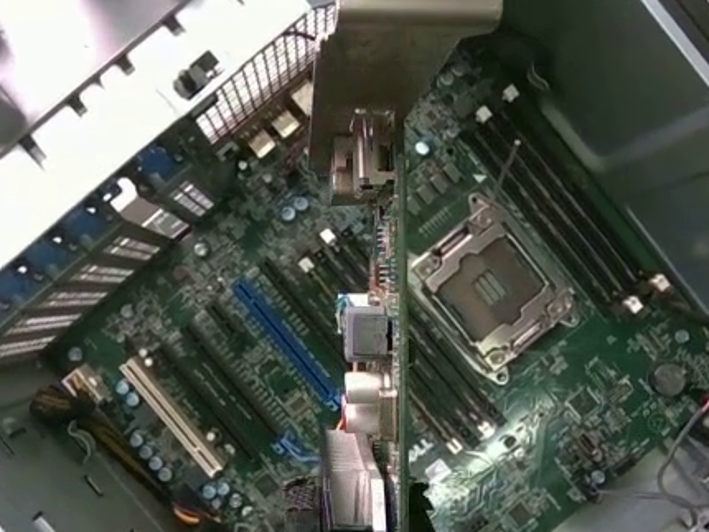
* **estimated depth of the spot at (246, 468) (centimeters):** 39
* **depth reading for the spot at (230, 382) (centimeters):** 39
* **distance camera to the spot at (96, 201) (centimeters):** 28
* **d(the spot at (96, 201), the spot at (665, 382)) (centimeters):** 34
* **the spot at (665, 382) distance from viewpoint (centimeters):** 40
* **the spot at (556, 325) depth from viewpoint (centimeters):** 40
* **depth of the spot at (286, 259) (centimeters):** 40
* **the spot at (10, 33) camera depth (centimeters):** 41
